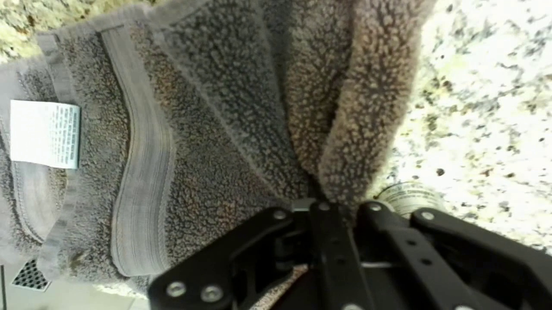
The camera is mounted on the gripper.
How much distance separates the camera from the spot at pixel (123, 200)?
~8.6 in

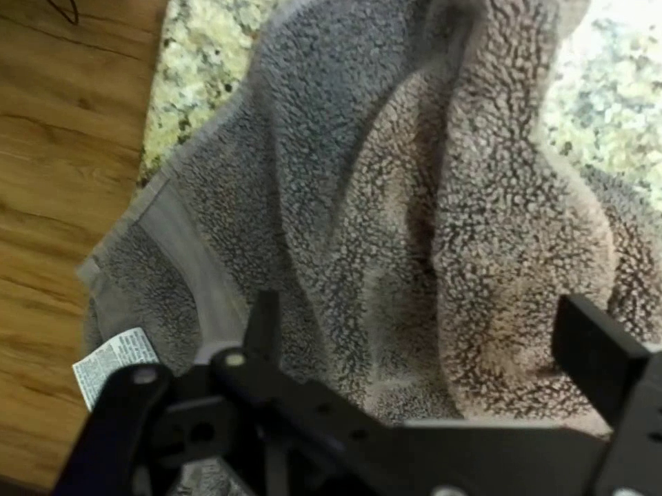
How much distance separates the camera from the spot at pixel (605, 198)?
~9.7 in

